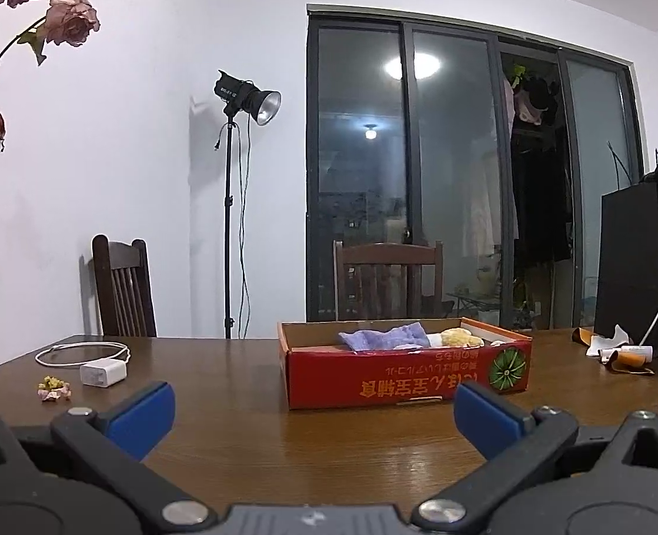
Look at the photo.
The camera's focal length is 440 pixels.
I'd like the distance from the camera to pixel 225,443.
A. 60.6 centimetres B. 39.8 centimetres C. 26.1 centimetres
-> B
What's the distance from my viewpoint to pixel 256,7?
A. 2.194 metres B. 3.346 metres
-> A
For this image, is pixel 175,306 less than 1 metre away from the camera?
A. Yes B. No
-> B
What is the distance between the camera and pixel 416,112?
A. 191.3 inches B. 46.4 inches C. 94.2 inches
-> C
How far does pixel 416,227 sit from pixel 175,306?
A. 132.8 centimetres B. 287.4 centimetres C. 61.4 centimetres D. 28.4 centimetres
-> A
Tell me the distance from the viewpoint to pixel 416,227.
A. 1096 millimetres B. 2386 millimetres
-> B
